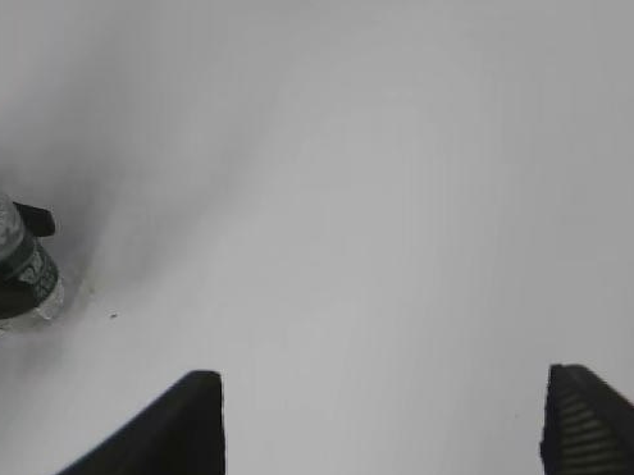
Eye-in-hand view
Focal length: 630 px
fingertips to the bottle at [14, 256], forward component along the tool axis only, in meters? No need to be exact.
0.25
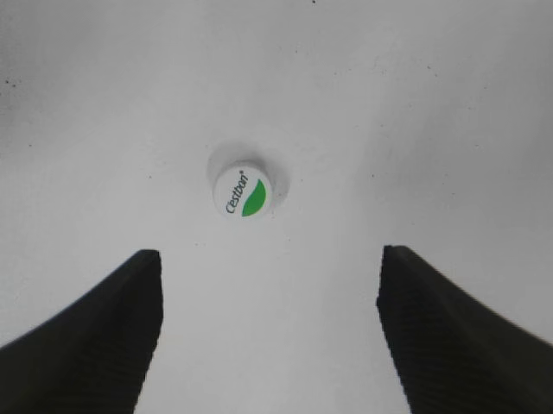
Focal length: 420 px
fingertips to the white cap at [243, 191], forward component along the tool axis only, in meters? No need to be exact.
0.09
